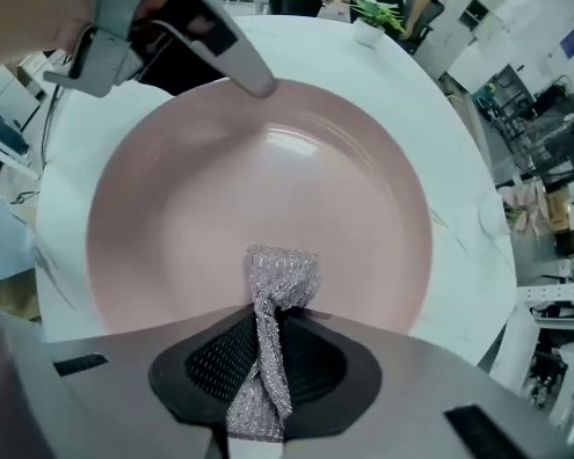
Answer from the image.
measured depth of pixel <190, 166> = 0.128 meters
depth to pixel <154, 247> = 0.117 meters
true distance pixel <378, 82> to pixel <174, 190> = 0.304 meters
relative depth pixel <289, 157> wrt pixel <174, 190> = 0.021 meters
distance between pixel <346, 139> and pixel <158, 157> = 0.163 meters
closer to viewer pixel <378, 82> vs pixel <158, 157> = pixel <158, 157>
